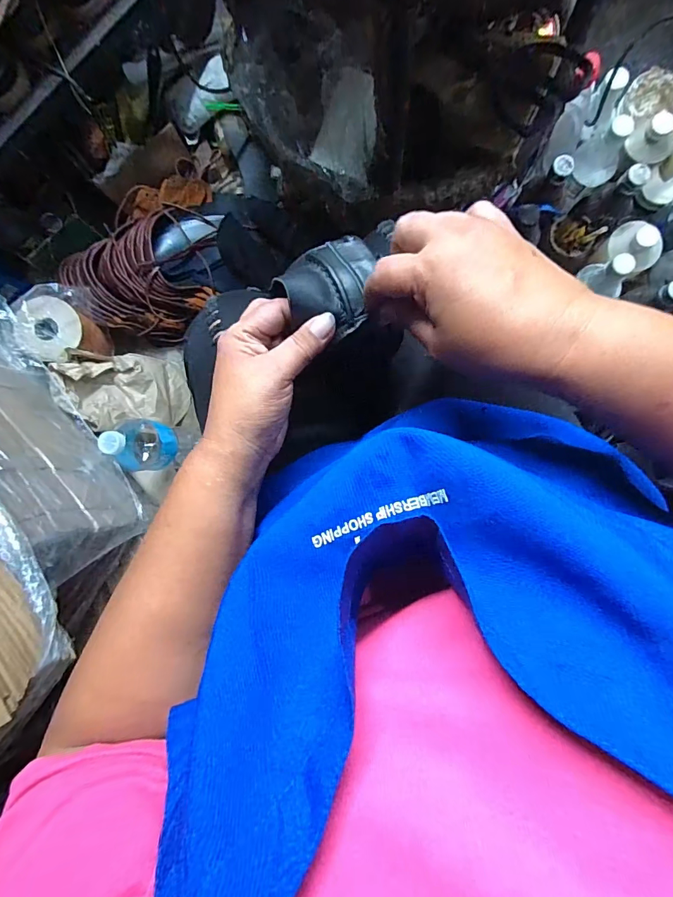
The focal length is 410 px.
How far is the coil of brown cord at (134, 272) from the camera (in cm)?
74.0
